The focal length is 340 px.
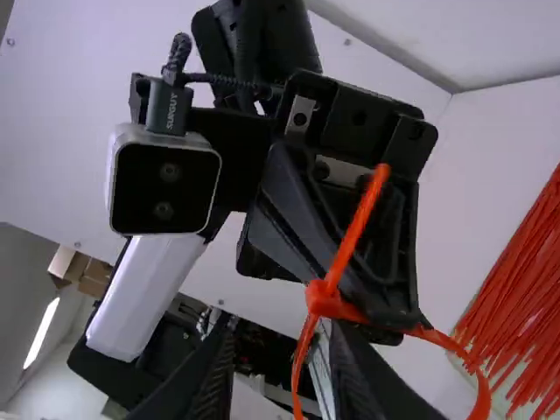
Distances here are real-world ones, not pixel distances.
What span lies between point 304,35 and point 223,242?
0.729 metres

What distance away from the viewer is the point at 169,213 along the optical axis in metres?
0.146

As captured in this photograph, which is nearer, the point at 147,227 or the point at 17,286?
the point at 147,227

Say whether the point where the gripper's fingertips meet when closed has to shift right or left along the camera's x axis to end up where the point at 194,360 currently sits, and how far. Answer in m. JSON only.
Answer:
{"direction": "left", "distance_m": 0.019}

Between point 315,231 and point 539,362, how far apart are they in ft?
1.495

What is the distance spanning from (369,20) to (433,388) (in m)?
0.746

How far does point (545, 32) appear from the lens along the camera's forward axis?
53.1 cm

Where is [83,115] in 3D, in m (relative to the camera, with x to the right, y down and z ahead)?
(-0.465, -0.231, 0.801)

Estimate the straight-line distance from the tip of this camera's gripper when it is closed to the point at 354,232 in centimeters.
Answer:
3.7

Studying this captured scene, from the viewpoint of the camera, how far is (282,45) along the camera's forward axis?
0.194 m

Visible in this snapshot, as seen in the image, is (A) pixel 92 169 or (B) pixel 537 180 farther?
(A) pixel 92 169

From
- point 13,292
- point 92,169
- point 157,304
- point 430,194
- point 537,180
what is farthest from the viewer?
point 13,292

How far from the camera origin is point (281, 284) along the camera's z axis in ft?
3.036

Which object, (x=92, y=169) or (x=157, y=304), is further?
(x=92, y=169)

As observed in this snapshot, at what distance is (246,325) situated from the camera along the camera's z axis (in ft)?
6.121

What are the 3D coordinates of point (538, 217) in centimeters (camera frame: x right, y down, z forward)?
(36.6, 0.5, 48.3)

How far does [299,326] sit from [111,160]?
2.958ft

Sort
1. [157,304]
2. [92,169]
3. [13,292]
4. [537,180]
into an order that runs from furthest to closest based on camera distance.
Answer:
[13,292] → [92,169] → [537,180] → [157,304]

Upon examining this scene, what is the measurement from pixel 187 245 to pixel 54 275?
318.4 cm

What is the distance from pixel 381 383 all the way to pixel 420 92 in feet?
3.004

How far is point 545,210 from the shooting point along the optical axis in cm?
47.8

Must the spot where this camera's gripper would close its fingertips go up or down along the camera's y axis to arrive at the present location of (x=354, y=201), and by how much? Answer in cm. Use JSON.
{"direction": "up", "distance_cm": 4.0}

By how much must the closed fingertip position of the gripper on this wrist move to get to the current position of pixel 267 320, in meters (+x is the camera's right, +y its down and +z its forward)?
(-0.039, 0.258, 0.848)

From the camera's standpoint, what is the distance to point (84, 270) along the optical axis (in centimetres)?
290.9

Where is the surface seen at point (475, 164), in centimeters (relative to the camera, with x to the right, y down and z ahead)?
(38.1, -9.6, 66.9)

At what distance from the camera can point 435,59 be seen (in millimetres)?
780

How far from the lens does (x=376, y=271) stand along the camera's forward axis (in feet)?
0.373
